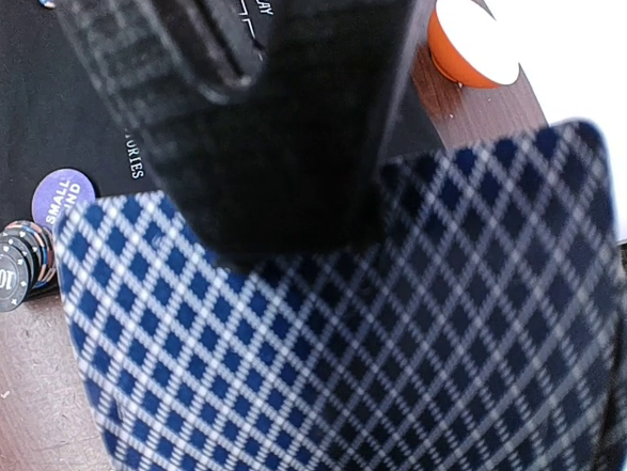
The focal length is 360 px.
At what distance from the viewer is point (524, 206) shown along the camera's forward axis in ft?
0.087

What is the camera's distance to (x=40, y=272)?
165mm

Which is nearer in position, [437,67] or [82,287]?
[82,287]

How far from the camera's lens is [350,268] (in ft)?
0.107

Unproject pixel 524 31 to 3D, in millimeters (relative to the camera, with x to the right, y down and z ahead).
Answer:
(313, -306, 417)

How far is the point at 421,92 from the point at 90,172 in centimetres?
30.0

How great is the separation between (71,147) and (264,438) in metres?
0.241

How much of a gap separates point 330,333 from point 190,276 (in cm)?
1.4

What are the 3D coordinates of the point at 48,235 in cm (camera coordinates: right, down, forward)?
(-16.0, -0.1, 17.8)

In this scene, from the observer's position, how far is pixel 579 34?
34.7cm

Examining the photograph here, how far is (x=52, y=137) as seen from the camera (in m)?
0.196

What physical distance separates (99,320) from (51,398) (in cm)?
22.2

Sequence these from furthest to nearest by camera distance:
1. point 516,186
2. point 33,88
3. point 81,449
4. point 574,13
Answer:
point 574,13
point 33,88
point 81,449
point 516,186

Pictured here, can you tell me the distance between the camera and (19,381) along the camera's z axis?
0.165 metres

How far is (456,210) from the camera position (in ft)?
0.093

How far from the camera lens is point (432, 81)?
34.1 cm

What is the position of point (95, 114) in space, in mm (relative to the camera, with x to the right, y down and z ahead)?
(-151, -84, 211)

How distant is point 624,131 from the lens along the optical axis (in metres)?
0.338

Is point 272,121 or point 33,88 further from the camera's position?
point 33,88

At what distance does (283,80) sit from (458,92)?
1.289 ft

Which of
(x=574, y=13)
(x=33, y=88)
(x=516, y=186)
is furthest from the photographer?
(x=574, y=13)

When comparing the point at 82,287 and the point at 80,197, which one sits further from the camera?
the point at 80,197

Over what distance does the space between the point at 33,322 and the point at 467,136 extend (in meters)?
0.408
